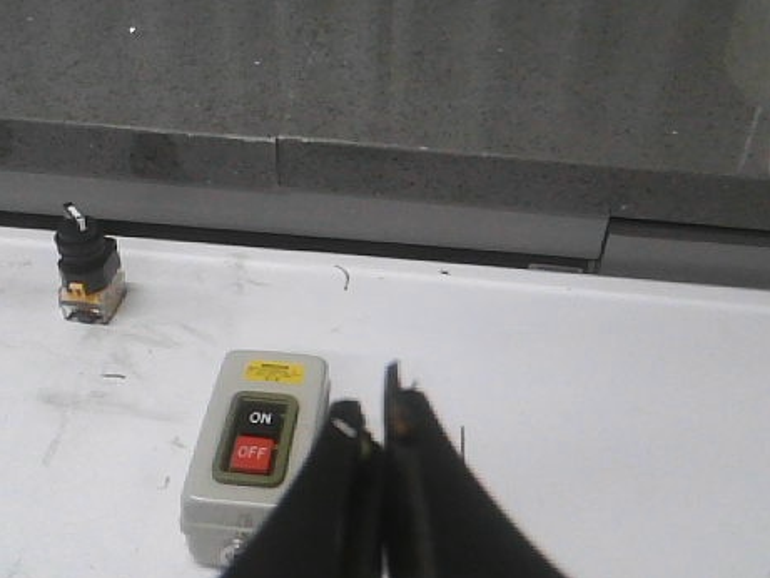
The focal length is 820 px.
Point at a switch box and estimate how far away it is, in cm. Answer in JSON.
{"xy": [268, 403], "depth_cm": 40.2}
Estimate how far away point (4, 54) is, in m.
0.61
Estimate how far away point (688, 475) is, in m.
0.44
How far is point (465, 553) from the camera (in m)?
0.07
